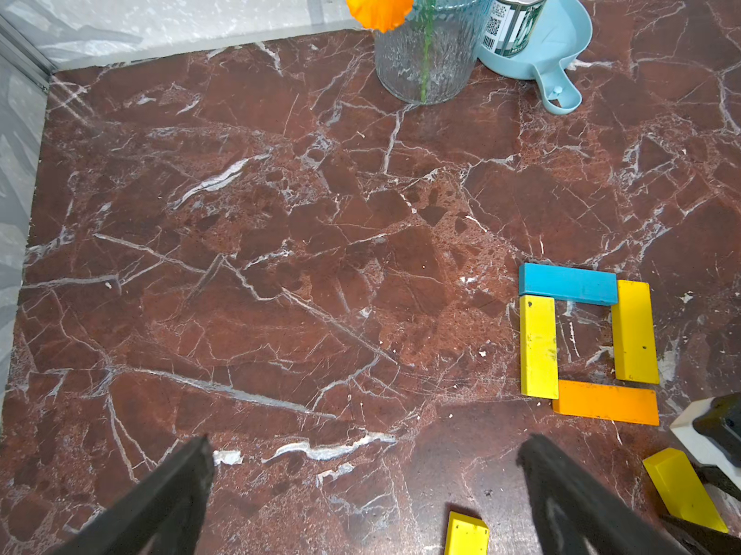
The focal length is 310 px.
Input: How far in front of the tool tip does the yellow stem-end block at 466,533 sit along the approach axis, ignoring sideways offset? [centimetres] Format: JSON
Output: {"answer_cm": 7.8}
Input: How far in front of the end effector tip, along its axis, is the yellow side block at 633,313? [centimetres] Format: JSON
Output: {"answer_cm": 19.1}
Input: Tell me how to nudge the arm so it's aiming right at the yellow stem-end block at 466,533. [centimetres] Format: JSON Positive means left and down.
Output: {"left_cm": -8.3, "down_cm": 20.9}
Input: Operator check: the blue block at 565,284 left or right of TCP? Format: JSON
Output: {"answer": "right"}
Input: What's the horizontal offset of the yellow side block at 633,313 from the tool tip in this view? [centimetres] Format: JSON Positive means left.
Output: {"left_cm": -25.9}
